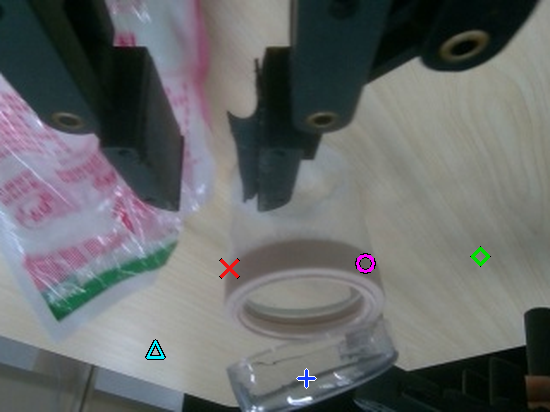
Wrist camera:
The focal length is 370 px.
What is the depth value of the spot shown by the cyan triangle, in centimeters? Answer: 45.3
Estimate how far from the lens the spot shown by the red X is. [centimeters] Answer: 18.6
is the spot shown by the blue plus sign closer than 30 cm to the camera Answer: Yes.
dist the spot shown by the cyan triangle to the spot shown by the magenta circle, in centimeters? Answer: 37.0
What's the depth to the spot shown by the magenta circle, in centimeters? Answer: 17.4
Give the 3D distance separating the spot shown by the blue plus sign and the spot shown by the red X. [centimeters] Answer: 6.2
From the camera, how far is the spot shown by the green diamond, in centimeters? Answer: 32.4
